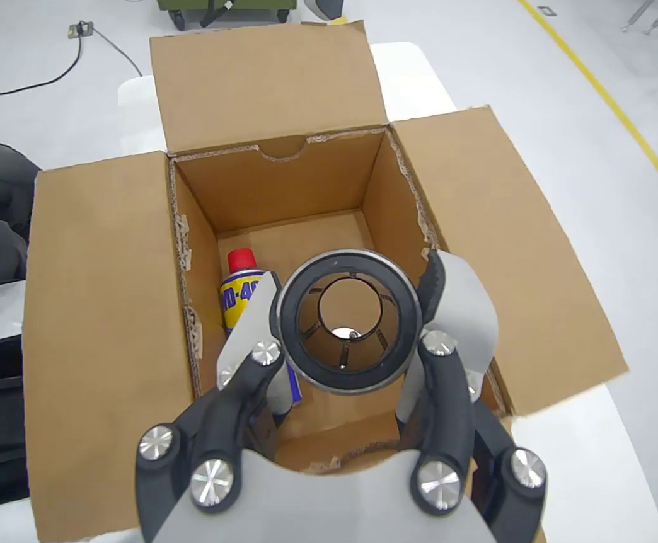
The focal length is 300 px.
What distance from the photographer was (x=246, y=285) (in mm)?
342

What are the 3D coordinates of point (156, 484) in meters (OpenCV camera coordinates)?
(-0.040, 0.049, 0.066)

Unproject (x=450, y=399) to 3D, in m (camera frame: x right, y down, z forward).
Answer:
(0.030, 0.032, 0.071)

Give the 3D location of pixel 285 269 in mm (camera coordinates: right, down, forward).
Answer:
(-61, -2, 420)

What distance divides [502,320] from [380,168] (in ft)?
0.71

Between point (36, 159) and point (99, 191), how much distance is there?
4.428ft

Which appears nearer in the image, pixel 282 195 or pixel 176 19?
pixel 282 195

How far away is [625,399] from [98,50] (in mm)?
2745

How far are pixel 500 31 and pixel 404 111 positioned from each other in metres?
1.97

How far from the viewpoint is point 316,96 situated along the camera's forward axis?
316 mm

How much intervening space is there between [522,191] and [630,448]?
1.327ft

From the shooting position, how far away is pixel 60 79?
1300 millimetres

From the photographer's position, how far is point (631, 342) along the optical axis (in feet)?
3.61

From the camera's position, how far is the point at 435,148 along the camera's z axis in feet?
1.02

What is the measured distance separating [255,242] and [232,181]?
0.11 metres

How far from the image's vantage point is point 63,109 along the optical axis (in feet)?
4.08

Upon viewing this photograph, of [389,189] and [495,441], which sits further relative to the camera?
[389,189]

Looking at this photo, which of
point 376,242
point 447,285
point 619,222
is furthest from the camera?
point 619,222

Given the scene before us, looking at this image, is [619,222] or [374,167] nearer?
[374,167]

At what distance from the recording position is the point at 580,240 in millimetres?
1266

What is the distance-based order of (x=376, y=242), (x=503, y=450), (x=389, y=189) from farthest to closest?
(x=376, y=242), (x=389, y=189), (x=503, y=450)

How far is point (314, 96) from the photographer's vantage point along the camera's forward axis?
0.32 meters

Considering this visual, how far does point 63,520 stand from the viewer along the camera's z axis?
0.599 ft
